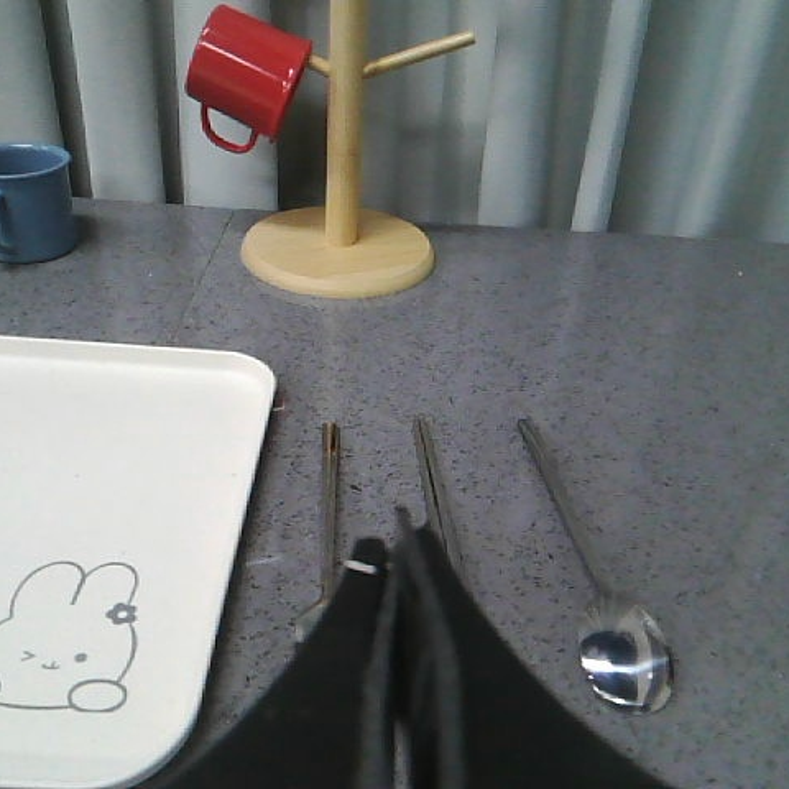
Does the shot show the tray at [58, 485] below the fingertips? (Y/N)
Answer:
N.
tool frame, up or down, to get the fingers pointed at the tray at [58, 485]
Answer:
Down.
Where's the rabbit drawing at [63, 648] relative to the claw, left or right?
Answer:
Left.
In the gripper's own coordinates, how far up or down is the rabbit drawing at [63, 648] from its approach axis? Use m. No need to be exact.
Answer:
Down by 0.14 m.
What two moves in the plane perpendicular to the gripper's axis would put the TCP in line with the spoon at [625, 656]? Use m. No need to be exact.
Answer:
Right by 0.09 m, then down by 0.15 m.
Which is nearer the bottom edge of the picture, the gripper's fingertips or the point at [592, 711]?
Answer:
The point at [592, 711].
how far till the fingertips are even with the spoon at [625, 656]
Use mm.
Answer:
About 168 mm.
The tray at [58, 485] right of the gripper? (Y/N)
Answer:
N.
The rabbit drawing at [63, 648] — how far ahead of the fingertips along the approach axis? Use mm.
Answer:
About 157 mm.
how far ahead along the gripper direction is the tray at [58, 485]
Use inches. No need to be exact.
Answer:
About 10 in.
